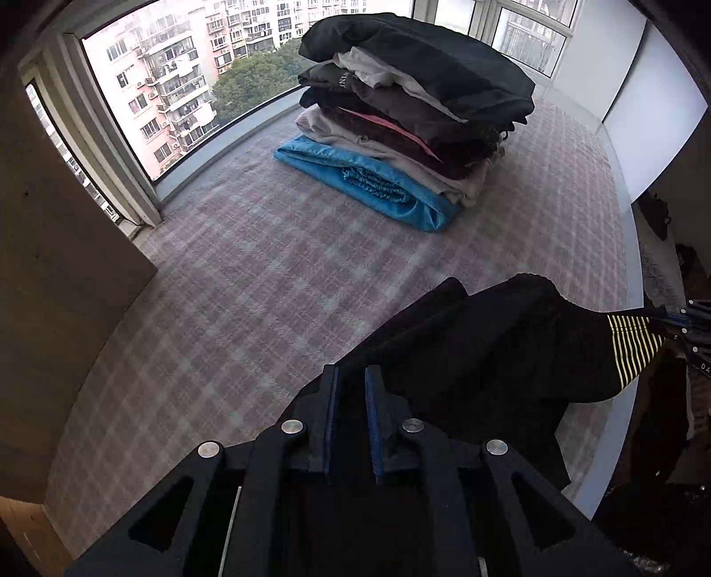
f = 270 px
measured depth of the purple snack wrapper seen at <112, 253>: can't see any purple snack wrapper
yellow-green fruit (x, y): no yellow-green fruit in this image
camera depth of the garment seen at <489, 351>: 20 cm
sensor-to-pixel <285, 295> distance: 28 cm
